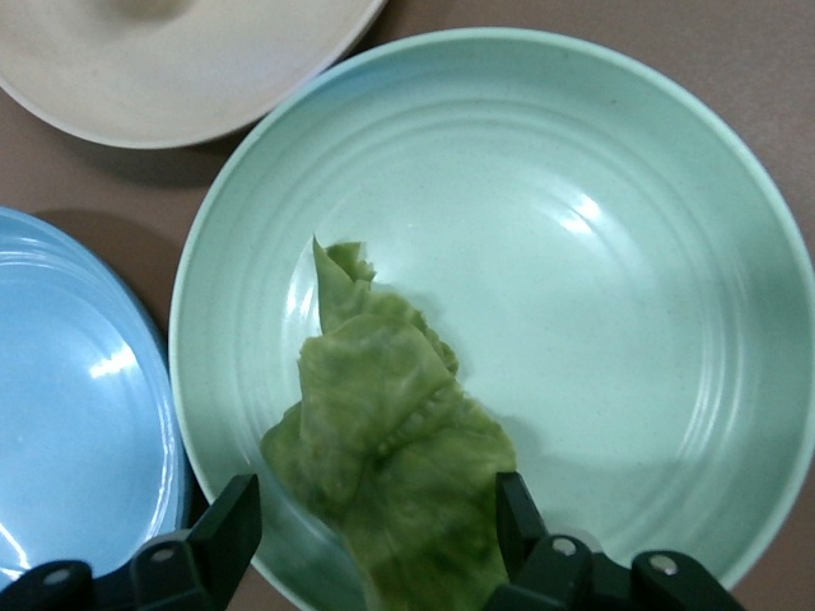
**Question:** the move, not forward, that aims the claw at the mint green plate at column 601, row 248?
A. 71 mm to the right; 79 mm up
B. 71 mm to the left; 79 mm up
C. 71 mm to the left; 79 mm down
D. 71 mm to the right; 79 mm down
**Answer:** A. 71 mm to the right; 79 mm up

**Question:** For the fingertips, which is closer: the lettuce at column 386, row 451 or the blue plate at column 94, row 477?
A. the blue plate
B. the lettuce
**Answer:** B. the lettuce

